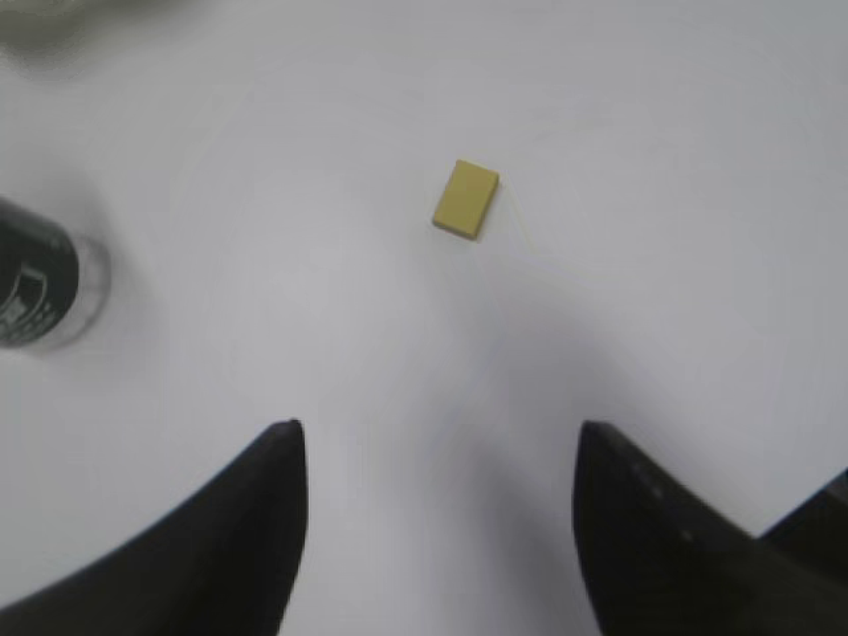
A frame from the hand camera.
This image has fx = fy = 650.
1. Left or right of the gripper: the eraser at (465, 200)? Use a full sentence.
Relative to the gripper, the eraser at (465, 200) is on the right.
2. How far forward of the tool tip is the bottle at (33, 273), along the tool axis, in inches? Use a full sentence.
Looking down the gripper's axis, the fingertips are behind the bottle at (33, 273) by 5.3 inches.
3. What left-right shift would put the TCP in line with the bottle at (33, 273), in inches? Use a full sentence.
In the left-right direction, the bottle at (33, 273) is displaced from the claw by 6.0 inches to the left.
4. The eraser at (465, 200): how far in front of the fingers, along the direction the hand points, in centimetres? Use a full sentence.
The forward offset of the eraser at (465, 200) from the gripper's fingertips along the gripper's pointing direction is 18.9 centimetres.
